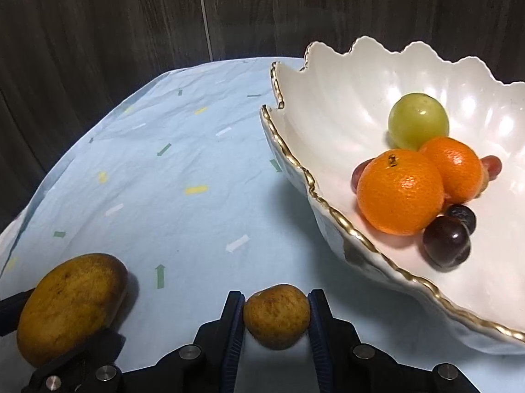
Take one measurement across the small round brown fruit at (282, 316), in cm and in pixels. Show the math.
Physical span ≈ 2.6 cm
Edges: (247, 330), (310, 306)
Span in the image = sqrt((310 - 247)^2 + (330 - 306)^2) = 67 px
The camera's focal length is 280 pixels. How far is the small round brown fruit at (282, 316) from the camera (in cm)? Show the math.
Depth = focal length * physical span / span in the image = 280 * 2.6 / 67 = 10.9 cm
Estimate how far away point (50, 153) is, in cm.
41.5
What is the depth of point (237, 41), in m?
0.384
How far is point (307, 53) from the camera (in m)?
0.183
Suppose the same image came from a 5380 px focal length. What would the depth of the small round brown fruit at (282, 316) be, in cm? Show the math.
Depth = focal length * physical span / span in the image = 5380 * 2.6 / 67 = 208.8 cm
